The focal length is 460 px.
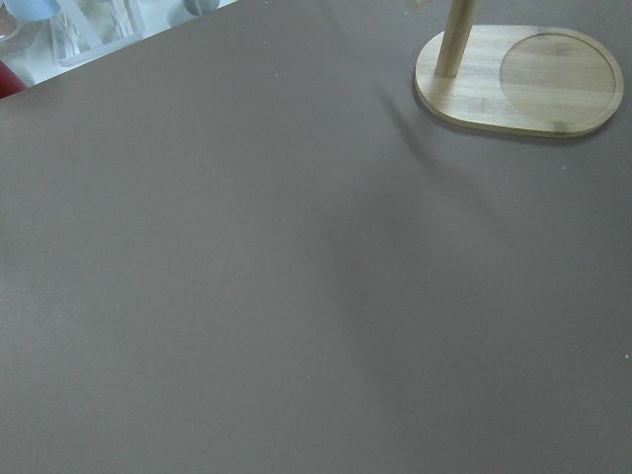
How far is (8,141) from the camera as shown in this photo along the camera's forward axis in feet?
1.74

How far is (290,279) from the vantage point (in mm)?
451

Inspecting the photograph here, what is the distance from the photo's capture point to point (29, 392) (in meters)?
0.43

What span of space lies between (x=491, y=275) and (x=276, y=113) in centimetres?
28.5

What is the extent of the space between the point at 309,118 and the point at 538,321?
31.0 centimetres

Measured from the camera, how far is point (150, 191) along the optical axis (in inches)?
19.48

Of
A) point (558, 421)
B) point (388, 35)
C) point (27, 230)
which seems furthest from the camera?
point (388, 35)

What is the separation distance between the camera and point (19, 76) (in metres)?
0.68

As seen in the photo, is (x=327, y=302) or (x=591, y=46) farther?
(x=591, y=46)

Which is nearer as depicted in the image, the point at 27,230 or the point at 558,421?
the point at 558,421

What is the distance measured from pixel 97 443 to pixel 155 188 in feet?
0.84

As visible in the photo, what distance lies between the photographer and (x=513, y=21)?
532 mm

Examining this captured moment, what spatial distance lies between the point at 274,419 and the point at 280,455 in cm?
3.1

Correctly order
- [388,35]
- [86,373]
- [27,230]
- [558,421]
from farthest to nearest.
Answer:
[388,35] → [27,230] → [86,373] → [558,421]

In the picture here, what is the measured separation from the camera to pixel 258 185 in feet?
1.60

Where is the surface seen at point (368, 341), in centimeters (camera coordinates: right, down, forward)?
(4.8, 9.4, 42.6)

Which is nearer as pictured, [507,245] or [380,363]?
[380,363]

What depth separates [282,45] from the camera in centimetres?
54.5

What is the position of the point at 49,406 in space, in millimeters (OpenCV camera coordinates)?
(-250, 156, 429)

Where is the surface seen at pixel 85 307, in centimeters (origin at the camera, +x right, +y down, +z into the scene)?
(-23.1, 6.8, 45.8)

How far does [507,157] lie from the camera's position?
1.564 feet

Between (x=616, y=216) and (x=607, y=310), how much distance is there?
3.76 inches

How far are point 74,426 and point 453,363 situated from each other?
0.35 meters
